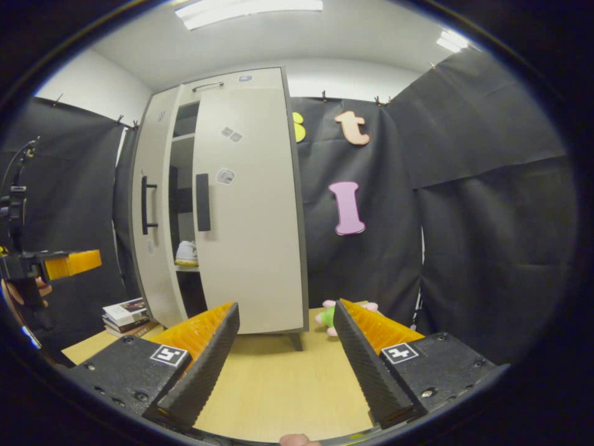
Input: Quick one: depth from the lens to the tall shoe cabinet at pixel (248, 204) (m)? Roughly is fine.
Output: 0.46 m
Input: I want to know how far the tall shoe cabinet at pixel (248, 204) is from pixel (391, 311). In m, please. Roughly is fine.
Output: 1.13 m
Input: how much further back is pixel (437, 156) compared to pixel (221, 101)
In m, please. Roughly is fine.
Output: 0.32 m
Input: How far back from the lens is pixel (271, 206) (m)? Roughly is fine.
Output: 0.47 m
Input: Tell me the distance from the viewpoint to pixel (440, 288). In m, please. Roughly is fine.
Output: 0.85 m
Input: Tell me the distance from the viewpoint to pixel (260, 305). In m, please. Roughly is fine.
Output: 0.46 m
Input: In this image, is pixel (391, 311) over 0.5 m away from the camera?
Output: yep
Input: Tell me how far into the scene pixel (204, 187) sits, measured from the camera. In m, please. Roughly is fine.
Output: 0.42 m
